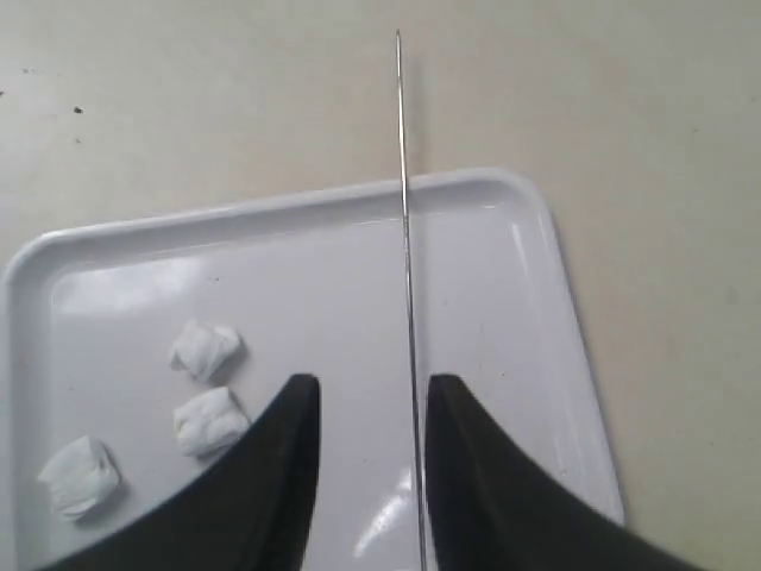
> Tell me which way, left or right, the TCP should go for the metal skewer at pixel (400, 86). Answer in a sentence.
Horizontally, the metal skewer at pixel (400, 86) is offset from the gripper to the right.
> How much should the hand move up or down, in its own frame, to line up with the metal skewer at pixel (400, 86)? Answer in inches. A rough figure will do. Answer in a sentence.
In the tool frame, the vertical correction needed to align with the metal skewer at pixel (400, 86) is 2 in up.
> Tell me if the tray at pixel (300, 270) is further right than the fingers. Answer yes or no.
no
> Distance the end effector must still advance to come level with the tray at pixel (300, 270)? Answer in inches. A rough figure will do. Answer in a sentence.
To be level with the tray at pixel (300, 270), the gripper must still advance 6 in.
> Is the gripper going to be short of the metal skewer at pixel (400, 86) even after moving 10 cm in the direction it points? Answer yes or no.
yes
